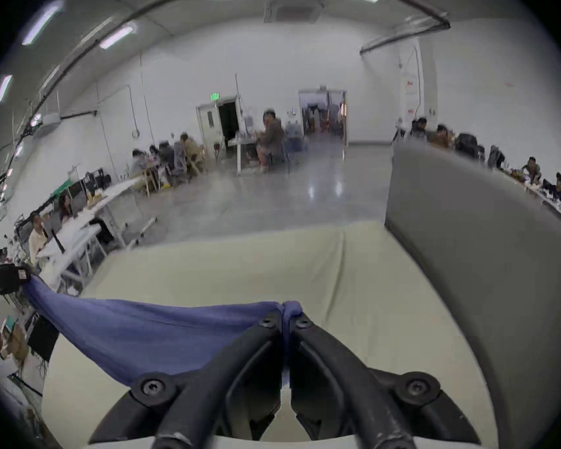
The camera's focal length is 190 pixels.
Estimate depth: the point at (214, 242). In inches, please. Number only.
40.2
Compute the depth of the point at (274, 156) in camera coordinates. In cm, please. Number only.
412.9
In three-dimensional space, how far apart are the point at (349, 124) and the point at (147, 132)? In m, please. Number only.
7.552
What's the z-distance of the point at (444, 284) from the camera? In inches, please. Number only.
20.4
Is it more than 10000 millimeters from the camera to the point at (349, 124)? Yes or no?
no
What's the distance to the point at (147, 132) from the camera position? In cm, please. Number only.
534.6
